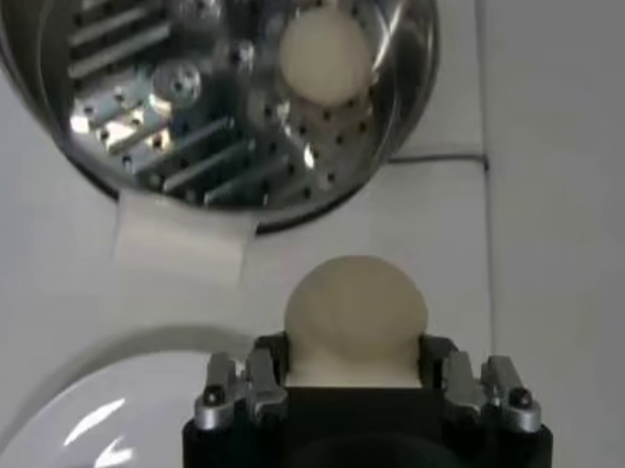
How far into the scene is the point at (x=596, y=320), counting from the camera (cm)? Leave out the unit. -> 55.8
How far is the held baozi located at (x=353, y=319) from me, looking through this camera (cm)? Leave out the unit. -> 21.4
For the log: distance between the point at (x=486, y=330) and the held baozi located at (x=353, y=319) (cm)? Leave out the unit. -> 37.1
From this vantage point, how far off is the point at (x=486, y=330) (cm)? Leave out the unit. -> 52.8
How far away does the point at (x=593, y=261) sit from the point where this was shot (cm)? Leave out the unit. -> 57.3
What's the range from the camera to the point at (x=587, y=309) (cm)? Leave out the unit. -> 55.9
